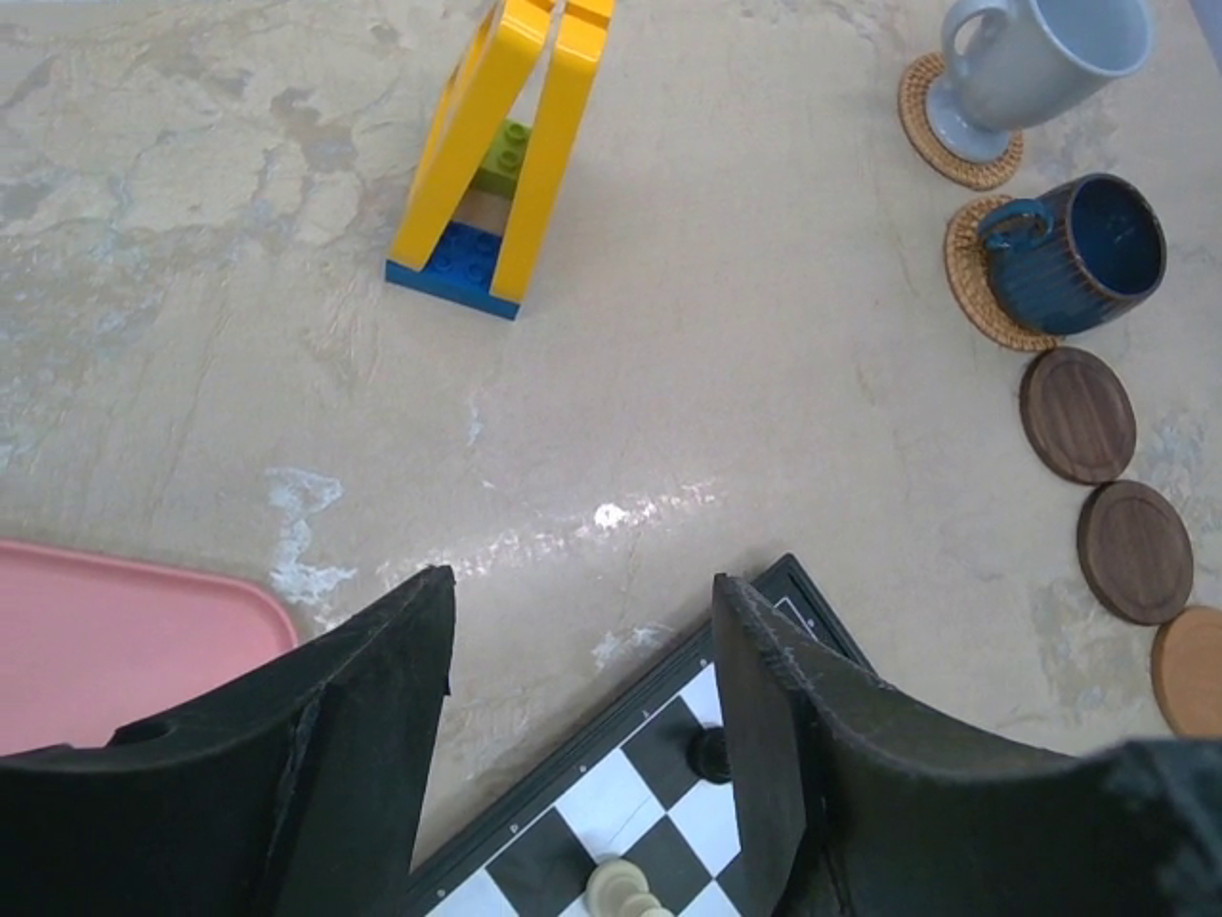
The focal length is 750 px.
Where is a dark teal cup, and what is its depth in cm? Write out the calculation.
Position in the image: (1075, 253)
Endpoints: (1052, 189), (1098, 323)
Size in the image = √((1098 − 1052)² + (323 − 189)²) = 142 px
Real size ≈ 8.1 cm
Distance from the camera = focal length × real size ÷ size in the image = 750 × 8.1 ÷ 142 = 42.8 cm
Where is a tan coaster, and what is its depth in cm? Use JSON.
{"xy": [982, 176], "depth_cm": 48.5}
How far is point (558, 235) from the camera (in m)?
0.387
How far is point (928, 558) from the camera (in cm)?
41.5
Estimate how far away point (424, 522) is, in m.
0.335
